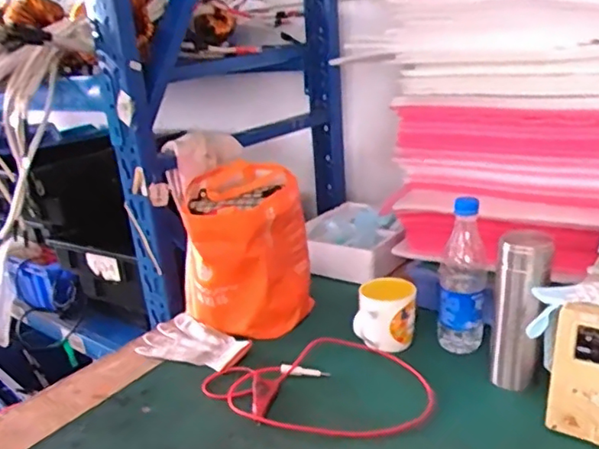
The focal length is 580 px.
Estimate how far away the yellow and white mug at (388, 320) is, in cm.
88.1
